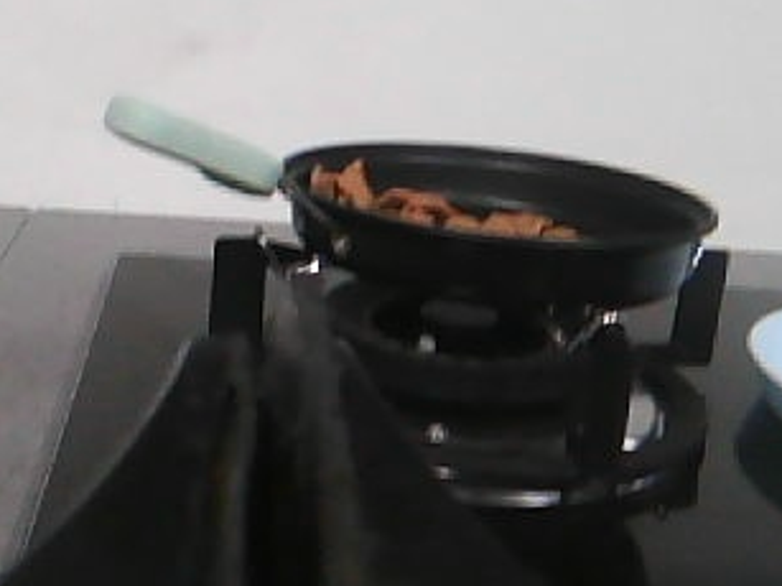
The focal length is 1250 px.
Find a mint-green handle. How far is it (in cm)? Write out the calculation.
Location: (235, 161)
Edges: (107, 108), (278, 181)
Size in pixels = √((278 - 107)² + (181 - 108)²) = 186 px
True size ≈ 6.3 cm
Distance from the camera = focal length × true size / size in pixels = 1250 × 6.3 / 186 = 42.3 cm
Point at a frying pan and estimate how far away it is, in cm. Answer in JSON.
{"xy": [648, 243], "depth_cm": 40.8}
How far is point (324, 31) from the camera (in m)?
0.73
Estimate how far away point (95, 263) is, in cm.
65.6
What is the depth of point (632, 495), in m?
0.42
